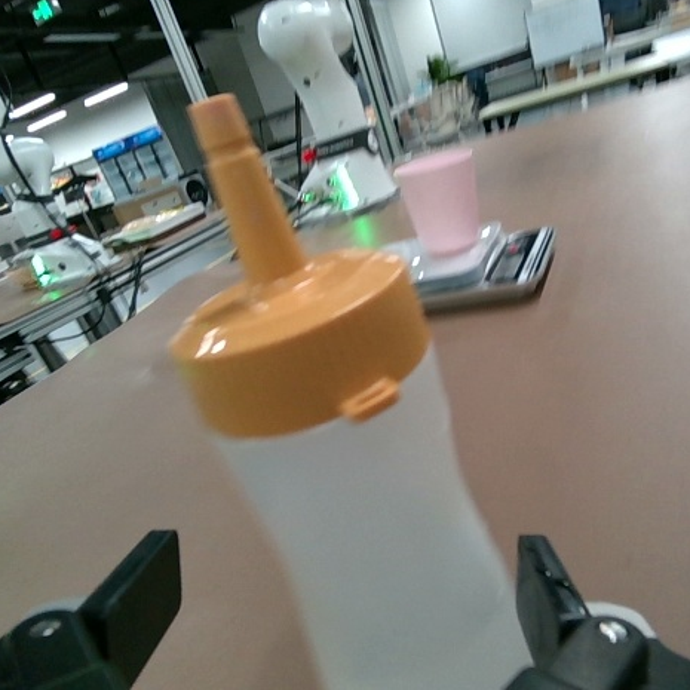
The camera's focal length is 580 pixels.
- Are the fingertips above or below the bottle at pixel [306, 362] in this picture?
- below
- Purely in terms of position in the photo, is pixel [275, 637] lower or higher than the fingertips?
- lower
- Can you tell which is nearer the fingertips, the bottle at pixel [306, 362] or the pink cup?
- the bottle
